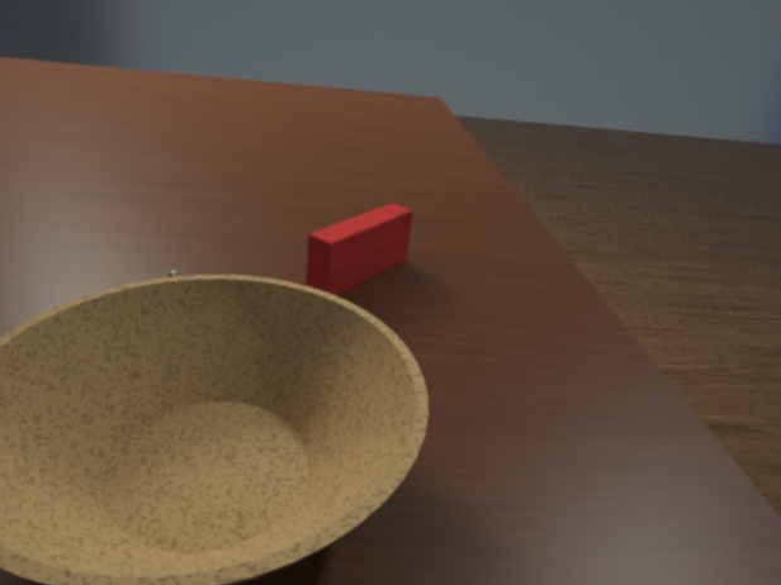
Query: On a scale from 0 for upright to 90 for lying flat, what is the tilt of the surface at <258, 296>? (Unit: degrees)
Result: 33°.
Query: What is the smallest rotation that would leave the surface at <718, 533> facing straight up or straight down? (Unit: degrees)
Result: 0°.
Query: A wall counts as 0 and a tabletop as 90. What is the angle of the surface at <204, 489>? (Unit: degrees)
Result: 90°.
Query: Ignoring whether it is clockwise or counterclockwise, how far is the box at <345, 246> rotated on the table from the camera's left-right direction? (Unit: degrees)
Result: 54°.
